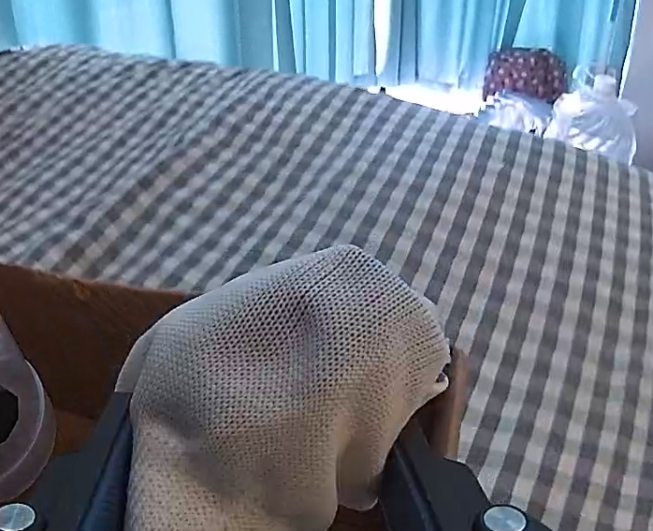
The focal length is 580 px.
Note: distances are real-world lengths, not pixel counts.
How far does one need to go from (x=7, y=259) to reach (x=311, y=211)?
0.21 m

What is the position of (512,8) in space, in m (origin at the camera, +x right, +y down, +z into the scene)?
(0.707, -0.934, 1.911)

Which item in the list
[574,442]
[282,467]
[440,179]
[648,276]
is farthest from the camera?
[440,179]

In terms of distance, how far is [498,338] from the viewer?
1.022 feet

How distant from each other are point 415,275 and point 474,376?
76 millimetres

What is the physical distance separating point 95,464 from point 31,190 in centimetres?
40.9

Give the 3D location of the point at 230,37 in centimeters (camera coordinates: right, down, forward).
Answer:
(-21.2, -52.4, 124.5)

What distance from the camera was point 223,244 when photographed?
370 millimetres

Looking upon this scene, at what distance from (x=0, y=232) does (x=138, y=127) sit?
0.563ft

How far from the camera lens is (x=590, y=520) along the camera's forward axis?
0.23 m

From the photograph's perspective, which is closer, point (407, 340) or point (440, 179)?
point (407, 340)

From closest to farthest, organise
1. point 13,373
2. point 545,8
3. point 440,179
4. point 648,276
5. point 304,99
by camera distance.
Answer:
point 13,373 < point 648,276 < point 440,179 < point 304,99 < point 545,8

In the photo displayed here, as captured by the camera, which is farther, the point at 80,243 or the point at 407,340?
the point at 80,243

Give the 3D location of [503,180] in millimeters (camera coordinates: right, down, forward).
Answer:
(128, -60, 398)

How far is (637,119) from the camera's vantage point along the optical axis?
1804mm

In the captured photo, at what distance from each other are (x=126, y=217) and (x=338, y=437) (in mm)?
328

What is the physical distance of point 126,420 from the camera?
0.10 m

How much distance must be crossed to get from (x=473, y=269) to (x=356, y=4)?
1745mm

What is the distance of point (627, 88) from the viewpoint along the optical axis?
5.812 feet

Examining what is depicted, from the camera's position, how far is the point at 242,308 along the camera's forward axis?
100 mm

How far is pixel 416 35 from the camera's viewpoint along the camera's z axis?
207.3 centimetres

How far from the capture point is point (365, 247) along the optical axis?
1.185ft

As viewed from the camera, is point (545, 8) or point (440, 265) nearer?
point (440, 265)
